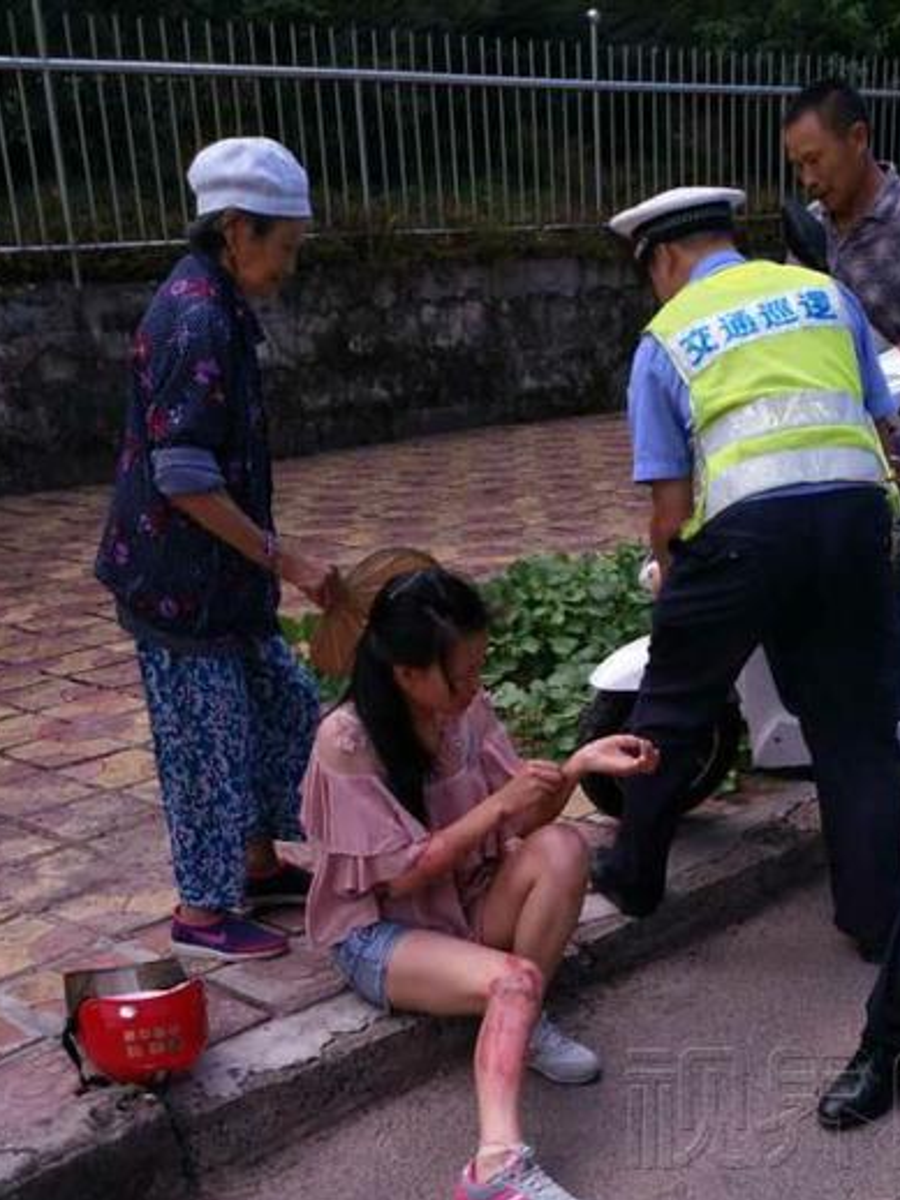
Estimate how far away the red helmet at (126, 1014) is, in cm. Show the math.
Endpoints: (61, 1031), (209, 1030)
True size ≈ 24.9 cm
Size in the image = √((209 - 61)² + (1031 - 1030)²) = 148 px
Focal length ≈ 1640 px
Distance = focal length · true size / size in the image = 1640 · 24.9 / 148 = 275.9 cm
